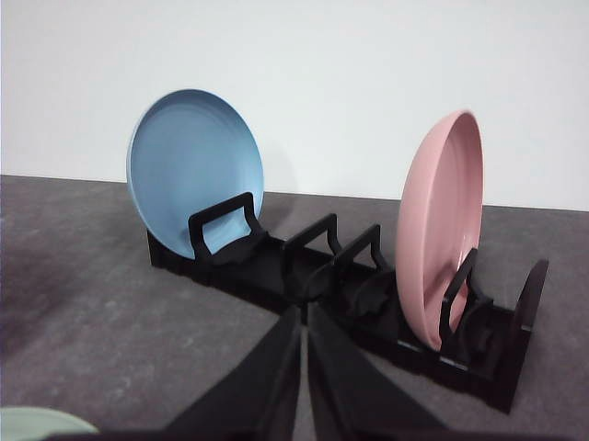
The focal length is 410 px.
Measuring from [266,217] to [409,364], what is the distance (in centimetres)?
35.9

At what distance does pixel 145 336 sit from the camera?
15.24 inches

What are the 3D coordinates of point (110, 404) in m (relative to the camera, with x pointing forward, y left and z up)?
(0.314, 0.144, -0.139)

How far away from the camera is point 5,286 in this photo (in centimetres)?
45.8

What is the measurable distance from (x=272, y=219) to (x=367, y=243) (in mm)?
247

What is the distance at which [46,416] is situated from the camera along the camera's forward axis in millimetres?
272

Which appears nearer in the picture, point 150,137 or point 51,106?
point 150,137

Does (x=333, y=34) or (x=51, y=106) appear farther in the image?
(x=51, y=106)

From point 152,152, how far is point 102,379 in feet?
0.76

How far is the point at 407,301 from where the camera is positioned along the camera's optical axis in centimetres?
29.9

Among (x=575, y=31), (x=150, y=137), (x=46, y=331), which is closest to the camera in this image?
(x=46, y=331)

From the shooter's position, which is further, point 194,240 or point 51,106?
point 51,106

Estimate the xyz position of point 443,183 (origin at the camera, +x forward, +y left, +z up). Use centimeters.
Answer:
(38.1, -12.9, 3.3)

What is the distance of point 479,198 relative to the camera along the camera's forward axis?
1.401 ft

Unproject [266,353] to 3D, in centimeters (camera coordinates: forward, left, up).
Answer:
(9.4, 0.8, -3.0)

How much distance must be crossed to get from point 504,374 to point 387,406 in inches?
11.19

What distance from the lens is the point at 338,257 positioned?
378 mm

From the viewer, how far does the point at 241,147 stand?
55.5 centimetres

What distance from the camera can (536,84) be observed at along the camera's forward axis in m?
0.64

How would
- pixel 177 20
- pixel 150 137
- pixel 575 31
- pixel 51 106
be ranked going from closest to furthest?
pixel 150 137, pixel 575 31, pixel 177 20, pixel 51 106

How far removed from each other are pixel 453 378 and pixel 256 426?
309 millimetres

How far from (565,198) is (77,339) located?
0.73 metres

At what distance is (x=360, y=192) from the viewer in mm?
748
